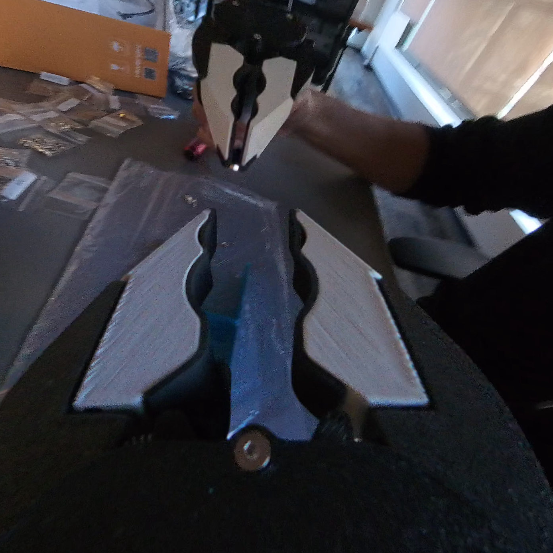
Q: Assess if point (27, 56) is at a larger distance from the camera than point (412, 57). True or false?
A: false
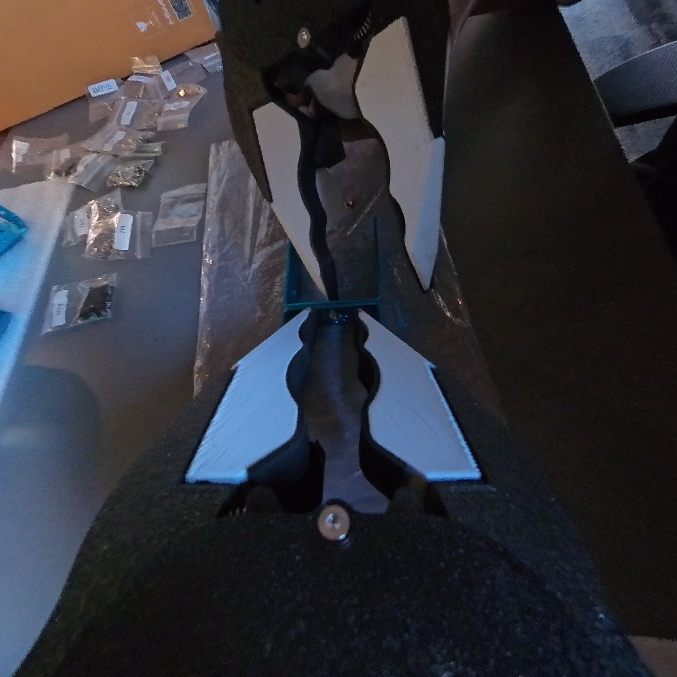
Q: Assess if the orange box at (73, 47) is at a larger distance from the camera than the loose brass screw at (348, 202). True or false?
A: true
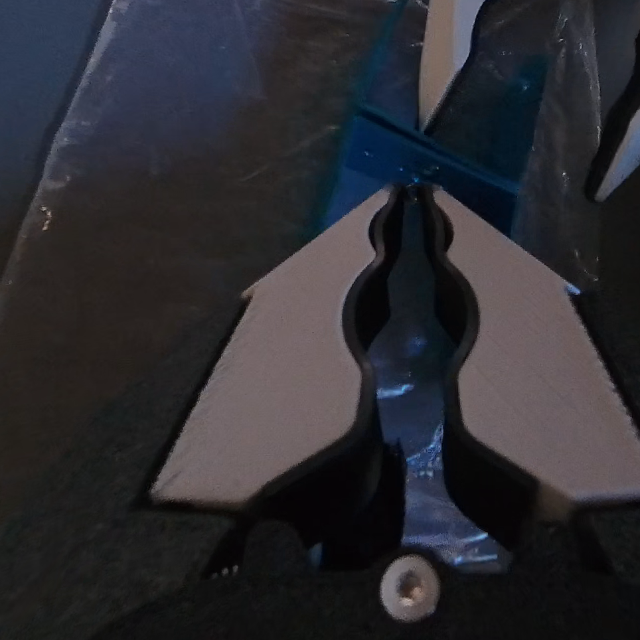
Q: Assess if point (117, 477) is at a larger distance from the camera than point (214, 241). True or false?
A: false
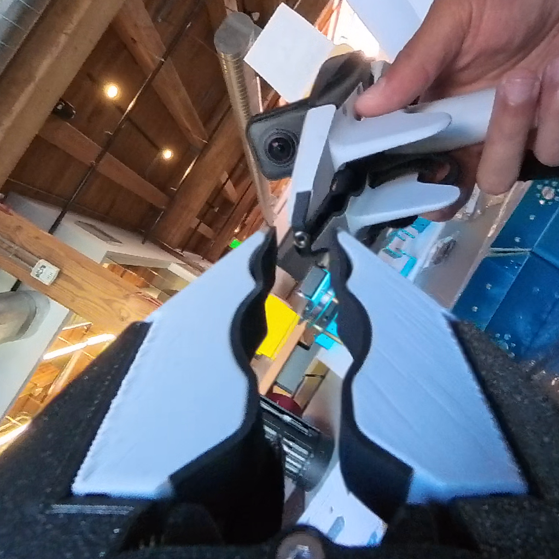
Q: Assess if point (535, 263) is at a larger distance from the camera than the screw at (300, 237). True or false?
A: true
